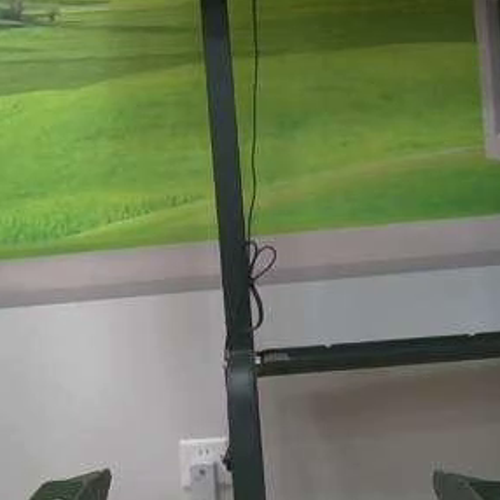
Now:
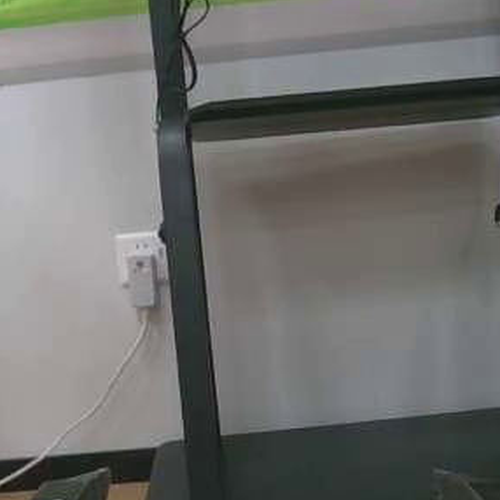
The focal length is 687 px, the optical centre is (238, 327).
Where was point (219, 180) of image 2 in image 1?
[279, 393]
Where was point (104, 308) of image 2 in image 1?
out of view
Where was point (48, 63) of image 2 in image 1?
[123, 283]
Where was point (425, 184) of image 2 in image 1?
[478, 398]
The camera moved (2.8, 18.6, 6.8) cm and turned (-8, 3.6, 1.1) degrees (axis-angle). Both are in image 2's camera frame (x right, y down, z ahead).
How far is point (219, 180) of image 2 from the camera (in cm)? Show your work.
Same point in image 1: (279, 393)
Lens distortion: small
With the camera's turn undone = (279, 393) rotated by (8, -3.6, -1.1) degrees = (236, 296)
Disparity in y = 296 - 180 = 116 px
Pixels from centre = 296 - 327 = -31 px
Depth = (focal length · move down - pixels from centre · move ahead) / disparity = (687 · 18.6 - (-31) · 6.8) / 116 = (12778.2 - (-210.8)) / 116 = 12989 / 116 = 112.0 cm
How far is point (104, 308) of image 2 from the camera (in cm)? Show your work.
Same point in image 1: out of view, so can't triangulate
Depth by eye ≈ 116.8 cm
